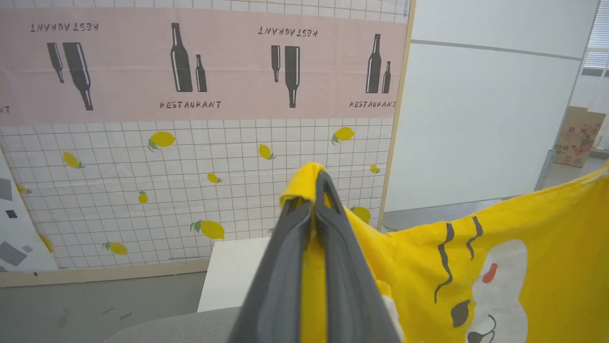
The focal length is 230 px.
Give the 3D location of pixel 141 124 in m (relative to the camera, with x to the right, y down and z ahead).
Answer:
(-0.480, -0.117, 0.675)

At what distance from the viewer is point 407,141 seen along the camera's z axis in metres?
1.07

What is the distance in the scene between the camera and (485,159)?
1212mm

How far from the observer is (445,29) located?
918mm

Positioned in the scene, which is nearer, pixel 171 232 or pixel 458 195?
pixel 171 232

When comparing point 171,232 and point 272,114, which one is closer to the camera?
point 272,114

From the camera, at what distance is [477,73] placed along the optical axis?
1.02 metres

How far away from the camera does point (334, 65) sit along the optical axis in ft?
2.36

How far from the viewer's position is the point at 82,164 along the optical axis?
684 millimetres

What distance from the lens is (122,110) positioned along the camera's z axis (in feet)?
2.13

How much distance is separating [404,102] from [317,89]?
0.47 meters

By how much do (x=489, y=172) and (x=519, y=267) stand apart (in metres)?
1.28

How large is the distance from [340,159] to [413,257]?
666 millimetres

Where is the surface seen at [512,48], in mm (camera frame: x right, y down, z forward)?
(944, -522, 1008)

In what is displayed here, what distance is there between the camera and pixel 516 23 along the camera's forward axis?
0.97 metres

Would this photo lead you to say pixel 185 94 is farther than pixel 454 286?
Yes

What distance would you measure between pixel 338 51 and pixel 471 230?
0.64 meters
